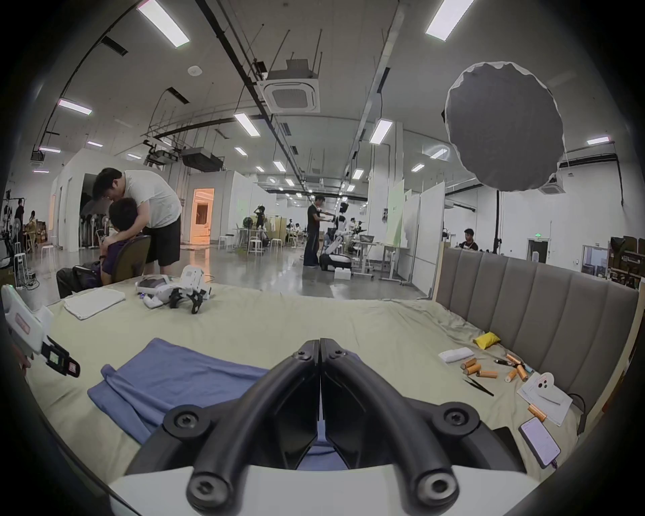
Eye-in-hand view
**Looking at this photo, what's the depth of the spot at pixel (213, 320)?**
2.1ft

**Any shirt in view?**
Yes

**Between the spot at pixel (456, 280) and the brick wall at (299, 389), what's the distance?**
Not in this picture

